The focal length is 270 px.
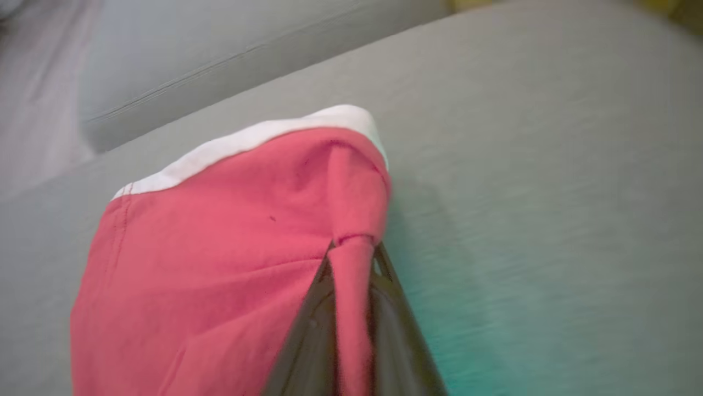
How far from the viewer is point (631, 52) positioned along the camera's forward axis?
6.51 inches

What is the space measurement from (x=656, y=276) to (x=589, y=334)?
4.2 cm

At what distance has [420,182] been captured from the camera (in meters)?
0.151

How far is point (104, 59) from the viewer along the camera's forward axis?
0.381 meters

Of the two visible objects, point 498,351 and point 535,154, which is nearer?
point 498,351

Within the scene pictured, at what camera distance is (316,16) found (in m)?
0.314

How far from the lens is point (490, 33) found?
7.75 inches

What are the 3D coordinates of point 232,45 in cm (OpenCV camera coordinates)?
(-14.7, -21.6, 32.8)

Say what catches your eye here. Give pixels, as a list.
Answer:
- folded red garment (219,247)

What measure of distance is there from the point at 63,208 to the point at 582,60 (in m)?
0.413

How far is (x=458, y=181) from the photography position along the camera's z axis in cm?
14.6

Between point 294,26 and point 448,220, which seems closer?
point 448,220

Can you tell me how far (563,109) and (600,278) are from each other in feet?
0.324

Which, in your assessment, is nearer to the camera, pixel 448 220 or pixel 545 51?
pixel 448 220

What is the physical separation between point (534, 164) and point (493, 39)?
0.377ft

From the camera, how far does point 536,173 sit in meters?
0.138

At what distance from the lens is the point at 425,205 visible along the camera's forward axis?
0.143m

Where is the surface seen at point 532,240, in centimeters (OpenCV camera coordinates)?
(8.3, 0.9, 12.4)
